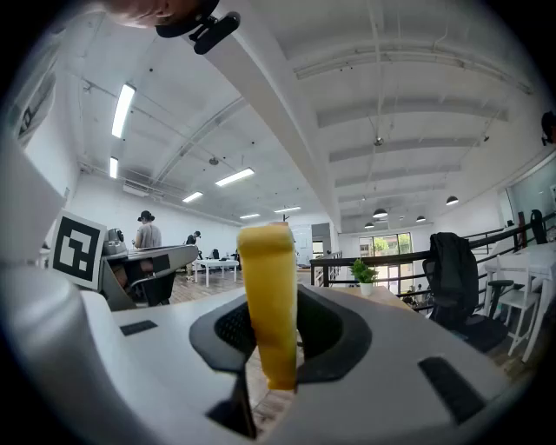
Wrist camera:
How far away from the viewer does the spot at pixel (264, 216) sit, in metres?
About 7.278m
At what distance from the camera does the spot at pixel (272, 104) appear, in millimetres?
About 814mm
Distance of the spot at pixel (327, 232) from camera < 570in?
Yes
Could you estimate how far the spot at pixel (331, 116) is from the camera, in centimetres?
About 224.1cm
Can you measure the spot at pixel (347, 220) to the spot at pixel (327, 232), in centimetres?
About 175.9cm
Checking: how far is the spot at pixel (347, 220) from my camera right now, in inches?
About 273.9in
